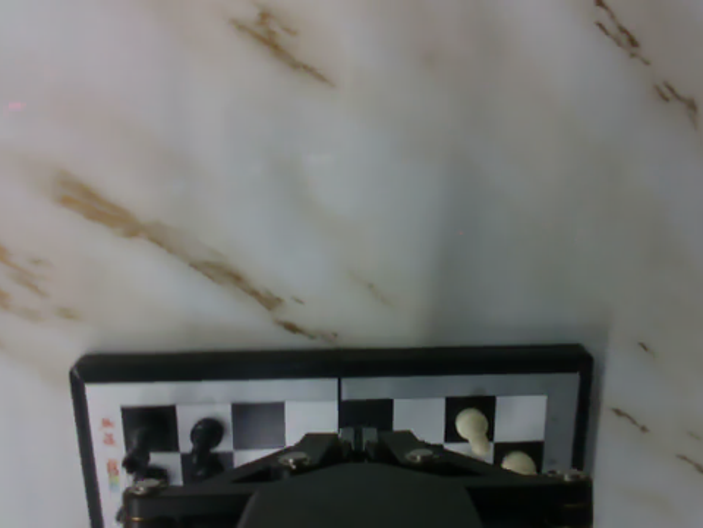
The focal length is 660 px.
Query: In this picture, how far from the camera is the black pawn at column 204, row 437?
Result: Seen from the camera, the black pawn at column 204, row 437 lies at a depth of 27.1 cm.
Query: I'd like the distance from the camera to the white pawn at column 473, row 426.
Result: The white pawn at column 473, row 426 lies at roughly 27.4 cm from the camera.
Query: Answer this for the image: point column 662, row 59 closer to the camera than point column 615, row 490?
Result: yes
